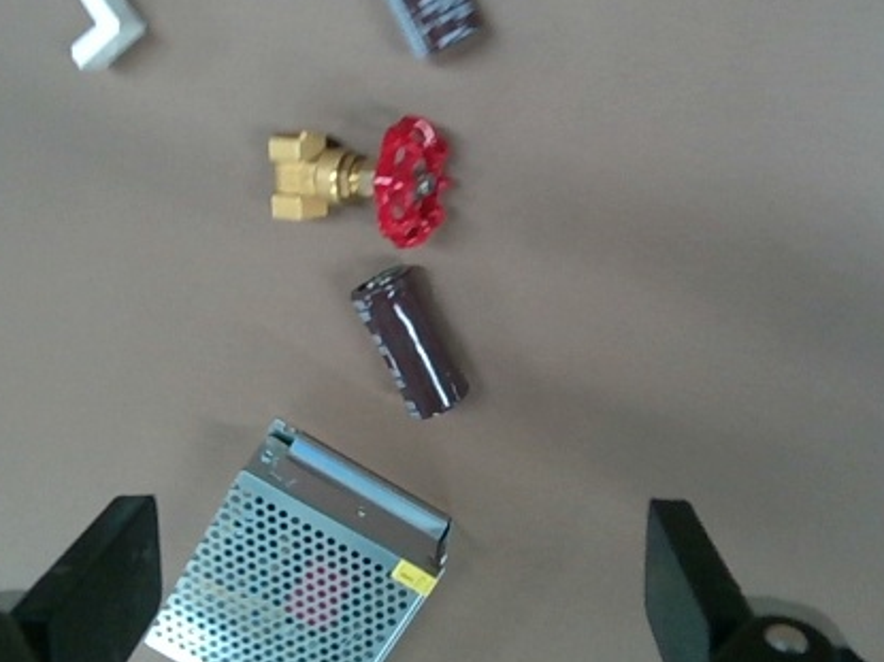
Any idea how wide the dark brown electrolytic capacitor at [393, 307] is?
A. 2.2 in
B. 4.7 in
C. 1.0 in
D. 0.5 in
C

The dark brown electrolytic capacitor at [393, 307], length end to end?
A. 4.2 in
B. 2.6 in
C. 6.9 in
B

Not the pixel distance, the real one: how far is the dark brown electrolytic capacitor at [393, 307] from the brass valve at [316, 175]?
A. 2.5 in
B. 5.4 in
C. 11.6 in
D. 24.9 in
A

